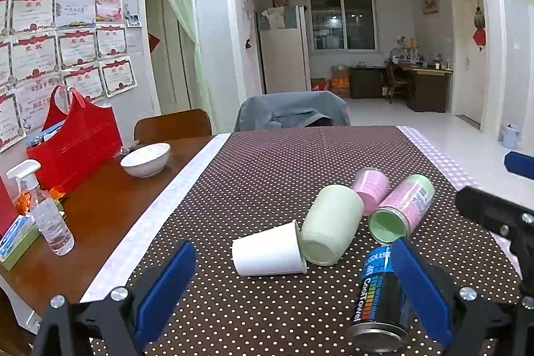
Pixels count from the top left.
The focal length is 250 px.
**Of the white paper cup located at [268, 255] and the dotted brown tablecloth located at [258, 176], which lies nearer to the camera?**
white paper cup

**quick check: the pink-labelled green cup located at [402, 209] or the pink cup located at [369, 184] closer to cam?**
pink-labelled green cup

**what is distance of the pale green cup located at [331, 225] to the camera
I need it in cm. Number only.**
31.4

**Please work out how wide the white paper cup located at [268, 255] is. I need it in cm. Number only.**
5.8

